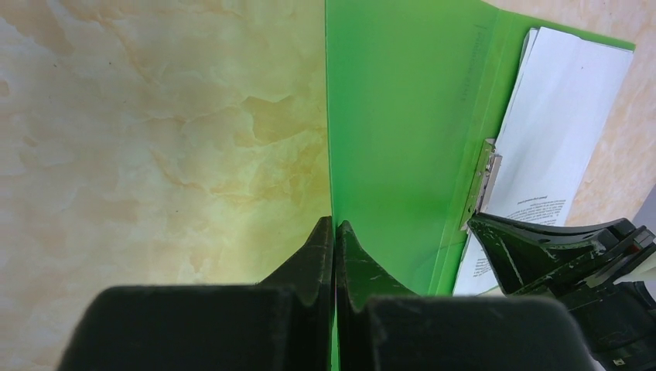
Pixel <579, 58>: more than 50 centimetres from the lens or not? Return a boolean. False
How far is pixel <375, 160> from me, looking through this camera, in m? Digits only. 0.253
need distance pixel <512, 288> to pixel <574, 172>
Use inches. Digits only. 9.3
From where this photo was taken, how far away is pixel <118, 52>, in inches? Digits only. 6.0
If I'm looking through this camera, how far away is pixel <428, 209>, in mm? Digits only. 308
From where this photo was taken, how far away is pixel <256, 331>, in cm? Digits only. 3.1
